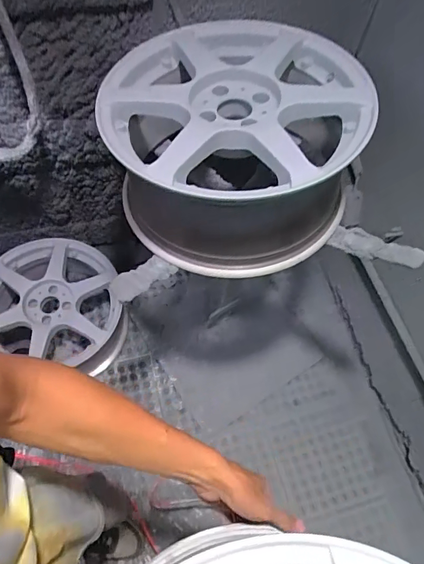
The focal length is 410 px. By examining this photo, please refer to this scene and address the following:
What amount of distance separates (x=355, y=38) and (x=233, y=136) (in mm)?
767

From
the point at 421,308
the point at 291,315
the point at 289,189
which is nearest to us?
the point at 289,189

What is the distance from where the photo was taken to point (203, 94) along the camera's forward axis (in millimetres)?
701

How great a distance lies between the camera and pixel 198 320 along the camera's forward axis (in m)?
1.596

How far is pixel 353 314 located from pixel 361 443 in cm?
45.4

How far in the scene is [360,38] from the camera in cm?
112.7

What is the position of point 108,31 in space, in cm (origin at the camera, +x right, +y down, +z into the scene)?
(-22.6, -54.7, 89.1)

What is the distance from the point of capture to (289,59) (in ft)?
2.405

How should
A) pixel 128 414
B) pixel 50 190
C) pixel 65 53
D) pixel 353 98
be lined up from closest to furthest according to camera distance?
pixel 128 414 → pixel 353 98 → pixel 65 53 → pixel 50 190

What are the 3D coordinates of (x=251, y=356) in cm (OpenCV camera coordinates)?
(14.4, 27.6, 150.1)

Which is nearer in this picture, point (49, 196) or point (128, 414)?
point (128, 414)

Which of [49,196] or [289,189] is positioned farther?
[49,196]

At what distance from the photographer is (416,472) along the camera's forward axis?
1278 mm

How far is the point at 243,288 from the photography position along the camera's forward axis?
1.600m

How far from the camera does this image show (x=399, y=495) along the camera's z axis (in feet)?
4.138

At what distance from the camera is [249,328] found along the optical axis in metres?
1.550

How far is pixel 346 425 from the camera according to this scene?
1385mm

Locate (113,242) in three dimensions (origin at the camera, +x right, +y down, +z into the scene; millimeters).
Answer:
(-375, -150, 1560)

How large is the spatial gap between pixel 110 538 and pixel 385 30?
1589 millimetres

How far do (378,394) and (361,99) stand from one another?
1.076 meters

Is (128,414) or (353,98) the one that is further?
(353,98)

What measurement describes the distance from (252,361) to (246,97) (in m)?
0.997

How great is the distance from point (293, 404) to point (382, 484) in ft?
1.172
